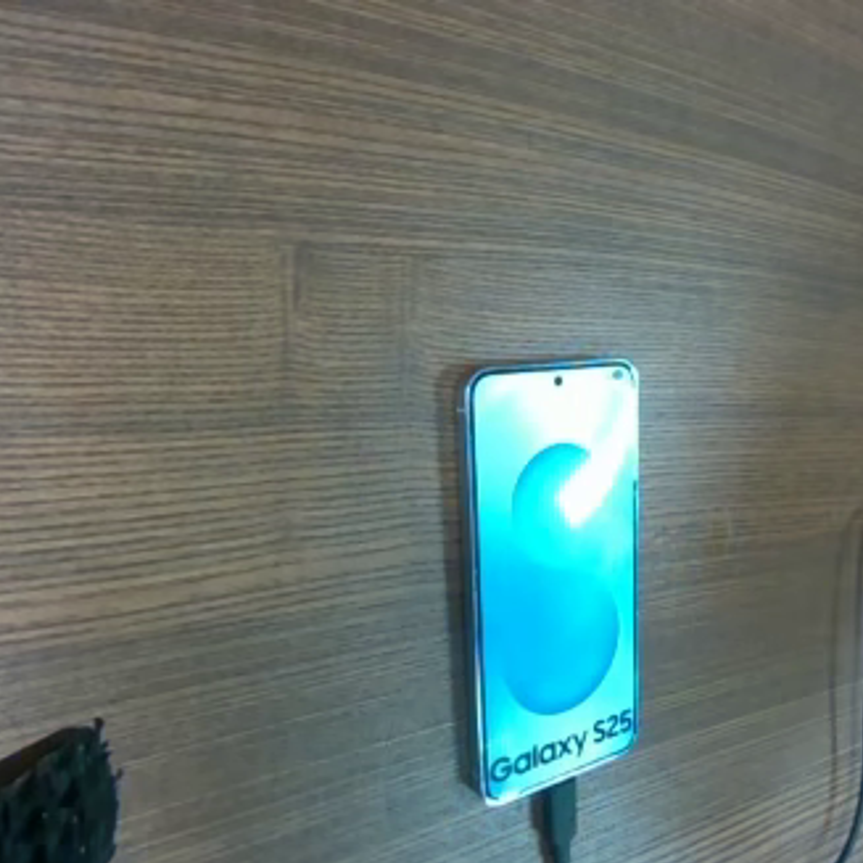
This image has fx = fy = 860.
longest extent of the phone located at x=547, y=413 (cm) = 14.4
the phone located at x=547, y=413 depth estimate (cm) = 27.6
